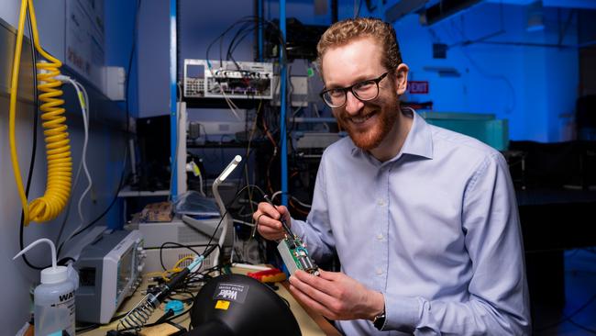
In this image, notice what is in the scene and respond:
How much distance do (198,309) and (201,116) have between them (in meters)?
2.89

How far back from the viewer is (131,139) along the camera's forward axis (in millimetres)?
2775

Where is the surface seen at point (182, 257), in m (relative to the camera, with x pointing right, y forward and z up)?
(-0.44, 1.30, -0.34)

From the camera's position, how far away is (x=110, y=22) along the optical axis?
2502 mm

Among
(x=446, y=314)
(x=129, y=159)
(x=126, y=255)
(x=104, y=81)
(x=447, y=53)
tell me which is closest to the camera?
(x=446, y=314)

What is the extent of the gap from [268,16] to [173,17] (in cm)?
202

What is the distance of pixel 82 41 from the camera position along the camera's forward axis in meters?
1.64

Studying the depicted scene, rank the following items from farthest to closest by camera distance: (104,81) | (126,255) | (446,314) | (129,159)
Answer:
(129,159)
(104,81)
(126,255)
(446,314)

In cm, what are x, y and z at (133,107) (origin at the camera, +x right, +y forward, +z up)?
(-148, 307, 54)

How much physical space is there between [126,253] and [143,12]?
3.10m

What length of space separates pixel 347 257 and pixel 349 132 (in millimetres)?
389

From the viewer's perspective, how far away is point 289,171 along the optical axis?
2178 mm

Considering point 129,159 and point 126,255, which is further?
point 129,159

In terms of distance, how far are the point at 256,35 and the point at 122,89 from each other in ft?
4.32

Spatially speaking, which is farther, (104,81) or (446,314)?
(104,81)

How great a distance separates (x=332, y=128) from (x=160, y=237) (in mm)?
1741

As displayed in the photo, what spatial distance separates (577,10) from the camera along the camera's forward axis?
479 centimetres

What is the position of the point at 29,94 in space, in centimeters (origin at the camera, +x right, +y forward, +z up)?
(-71, 90, 20)

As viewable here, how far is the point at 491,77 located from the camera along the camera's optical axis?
15.0 feet

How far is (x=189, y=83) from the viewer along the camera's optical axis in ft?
6.49

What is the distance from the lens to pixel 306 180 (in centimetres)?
229

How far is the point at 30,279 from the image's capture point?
96 cm

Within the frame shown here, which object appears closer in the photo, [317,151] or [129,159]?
[317,151]
